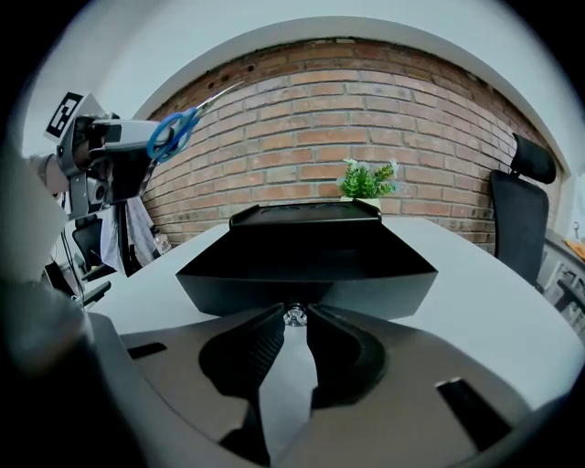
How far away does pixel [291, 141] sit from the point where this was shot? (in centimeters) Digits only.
42
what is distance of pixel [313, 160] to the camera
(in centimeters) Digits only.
43
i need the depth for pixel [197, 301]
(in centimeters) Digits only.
13
